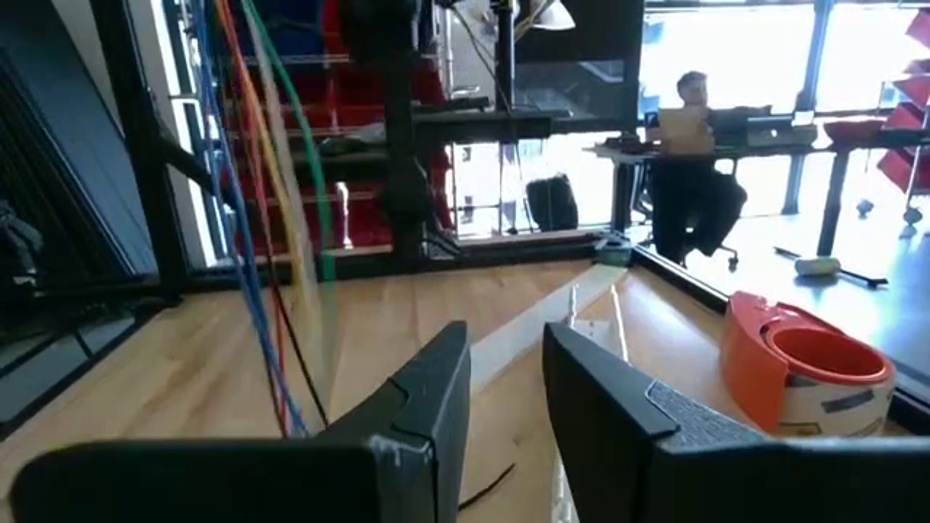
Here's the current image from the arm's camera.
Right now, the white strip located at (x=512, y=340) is 395 millimetres from the gripper tips.
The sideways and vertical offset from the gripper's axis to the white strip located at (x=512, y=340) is 37 millimetres right and 196 millimetres down.
